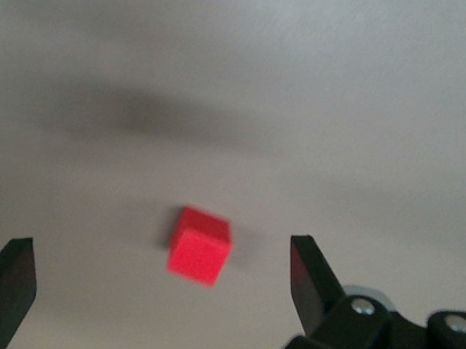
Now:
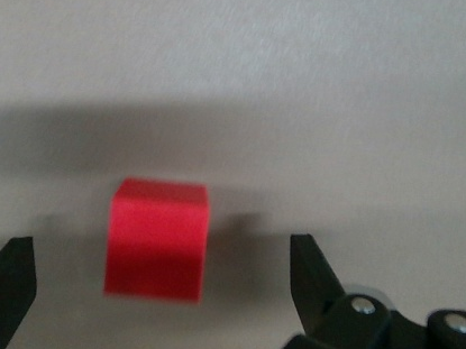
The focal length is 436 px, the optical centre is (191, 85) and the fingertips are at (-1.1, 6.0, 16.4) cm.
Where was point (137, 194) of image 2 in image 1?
[194, 226]
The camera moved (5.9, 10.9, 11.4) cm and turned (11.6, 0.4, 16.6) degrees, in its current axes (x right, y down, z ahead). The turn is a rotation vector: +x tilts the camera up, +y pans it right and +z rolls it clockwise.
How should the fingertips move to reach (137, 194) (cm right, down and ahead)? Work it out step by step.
Match in image 1: (194, 226)
Lens distortion: small
Without the rotation = (194, 226) rotated by (-11.6, -0.4, -16.6) degrees = (248, 323)
Shift in y = 323 - 194 = 129 px
Pixels from centre = 323 - 85 = 238 px
Depth = (focal length * move down - pixels from centre * move ahead) / shift = (436 * 10.9 - 238 * 11.4) / 129 = (4752.4 - 2713.2) / 129 = 2039.2 / 129 = 15.8 cm
Right of the camera = (x - centre x) * depth / focal length = (137 - 191) * 15.8 / 436 = -2.0 cm
Down from the camera = (y - centre y) * depth / focal length = (194 - 85) * 15.8 / 436 = 4.0 cm
From the fingertips = (right, down, depth) - fingertips = (-2.0, 4.0, 15.8) - (-1.1, 6.0, 16.4) = (-0.9, -2.0, -0.6) cm
Between the fingers? no
